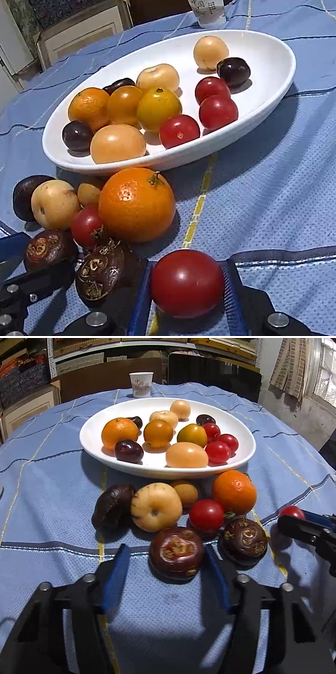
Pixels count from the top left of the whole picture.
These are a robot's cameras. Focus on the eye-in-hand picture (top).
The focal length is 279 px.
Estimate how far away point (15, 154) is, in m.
0.32
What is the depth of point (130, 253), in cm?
15.2
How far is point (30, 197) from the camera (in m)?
0.19
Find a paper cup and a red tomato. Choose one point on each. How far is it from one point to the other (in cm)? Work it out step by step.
Paper cup: pixel (205, 4), depth ~ 40.9 cm
Red tomato: pixel (187, 283), depth ~ 10.8 cm
Offset in the image plane ~ 37.8 cm
Depth offset = 40.9 - 10.8 = 30.1 cm
Total distance = sqrt(offset in the image plane**2 + depth offset**2) = sqrt(37.8**2 + 30.1**2) = 48.3 cm
